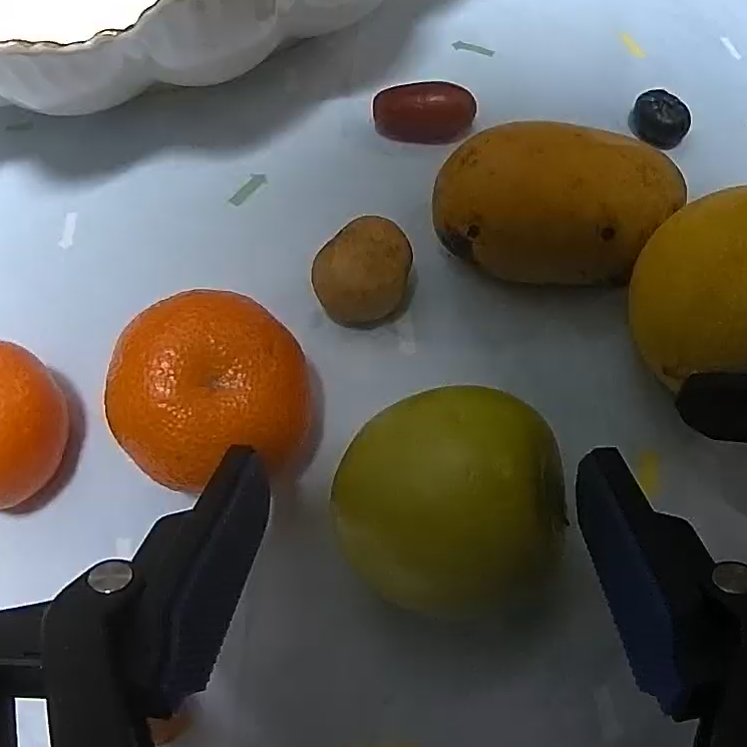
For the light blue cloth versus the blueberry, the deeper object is the blueberry.
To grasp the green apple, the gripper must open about 44 millimetres.
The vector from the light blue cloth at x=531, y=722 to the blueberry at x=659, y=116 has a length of 185 millimetres.
